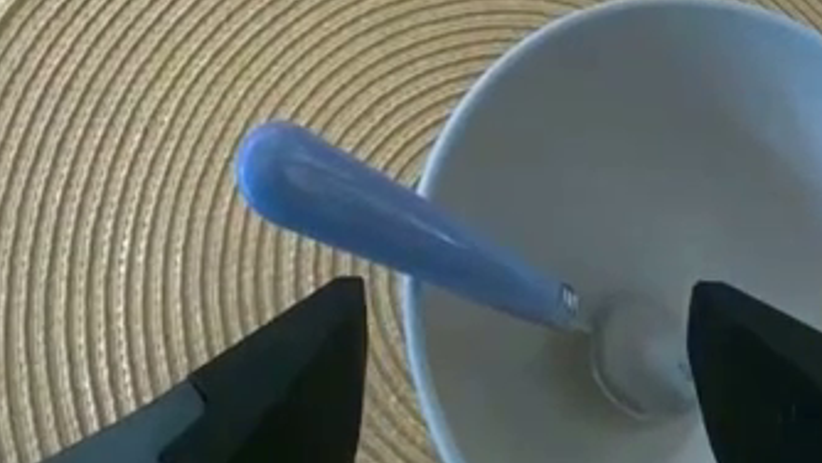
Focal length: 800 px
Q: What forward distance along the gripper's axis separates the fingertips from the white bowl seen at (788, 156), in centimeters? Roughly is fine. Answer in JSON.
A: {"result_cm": 15}
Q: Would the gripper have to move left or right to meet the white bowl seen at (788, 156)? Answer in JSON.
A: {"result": "right"}
